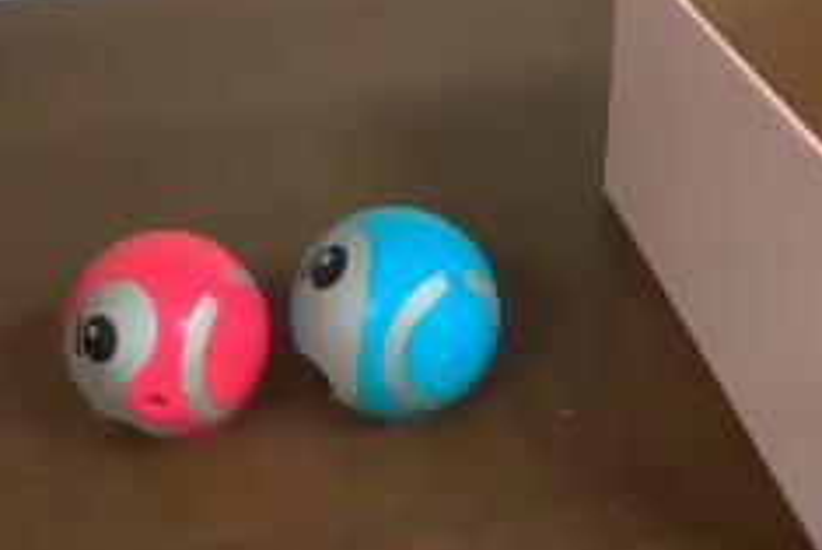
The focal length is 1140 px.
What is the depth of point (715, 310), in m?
0.33
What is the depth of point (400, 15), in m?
0.56
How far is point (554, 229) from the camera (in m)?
0.41
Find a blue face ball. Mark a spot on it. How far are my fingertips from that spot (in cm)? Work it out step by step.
Where the fingertips would meet: at (322, 549), depth ≈ 9.5 cm
Blue face ball: at (393, 296), depth ≈ 30.2 cm
Forward = object depth - fingertip depth = 30.2 - 9.5 = 20.7 cm
Right of the fingertips ≈ 1.7 cm
Down from the fingertips ≈ 0.6 cm
Distance = √(forward² + right² + down²) = √(20.7² + 1.7² + 0.6²) = 20.8 cm
